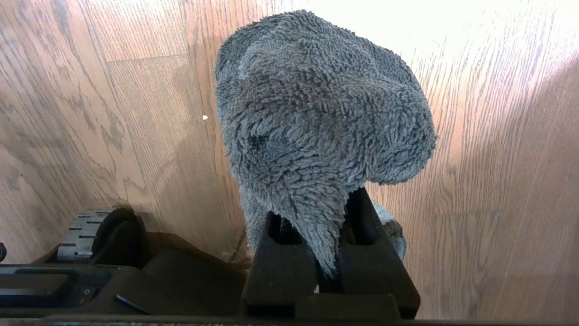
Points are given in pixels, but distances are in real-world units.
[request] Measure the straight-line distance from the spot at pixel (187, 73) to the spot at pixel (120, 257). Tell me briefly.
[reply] Looks like 31.4 cm.
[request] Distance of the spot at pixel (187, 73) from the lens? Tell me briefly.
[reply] About 42.7 cm from the camera.
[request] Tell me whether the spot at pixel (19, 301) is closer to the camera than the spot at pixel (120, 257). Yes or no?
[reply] yes
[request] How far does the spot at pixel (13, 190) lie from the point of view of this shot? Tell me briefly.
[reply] Looks like 52.1 cm.
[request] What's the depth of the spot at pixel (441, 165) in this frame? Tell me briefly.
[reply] 49.1 cm.
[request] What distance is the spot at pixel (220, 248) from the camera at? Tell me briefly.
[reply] 56.0 cm, roughly.
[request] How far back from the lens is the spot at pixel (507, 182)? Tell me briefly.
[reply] Close to 50.3 cm.
